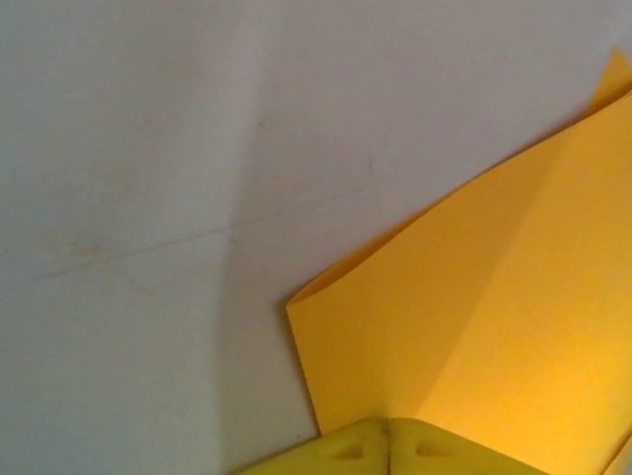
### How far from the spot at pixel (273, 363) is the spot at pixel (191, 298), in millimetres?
Approximately 15 mm.

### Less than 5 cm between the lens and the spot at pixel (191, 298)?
No

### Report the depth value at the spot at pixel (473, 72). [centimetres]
It's 8.1 cm away.

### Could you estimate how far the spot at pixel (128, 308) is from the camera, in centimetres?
The camera is 6.2 cm from the spot at pixel (128, 308).

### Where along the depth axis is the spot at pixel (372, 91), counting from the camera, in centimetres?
Around 7.2 cm.

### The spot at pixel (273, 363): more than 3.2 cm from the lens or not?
Yes

